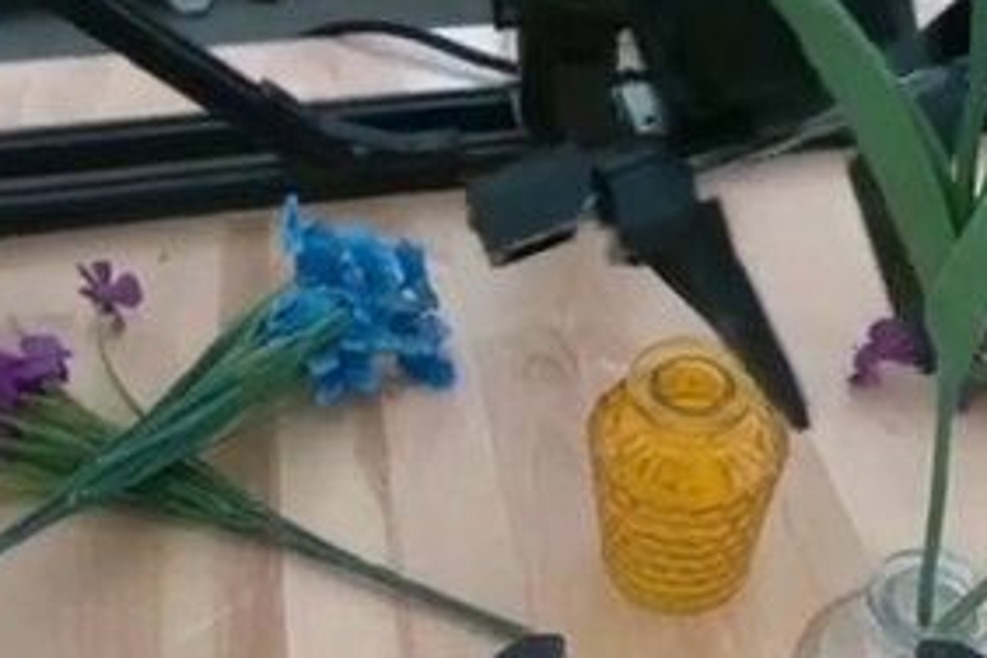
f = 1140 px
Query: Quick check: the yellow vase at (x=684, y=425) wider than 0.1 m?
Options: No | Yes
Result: No
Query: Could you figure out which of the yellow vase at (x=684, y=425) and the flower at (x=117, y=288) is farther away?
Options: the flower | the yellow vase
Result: the flower
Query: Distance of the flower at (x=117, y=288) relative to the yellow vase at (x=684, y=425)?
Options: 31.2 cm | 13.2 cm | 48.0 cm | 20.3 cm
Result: 31.2 cm
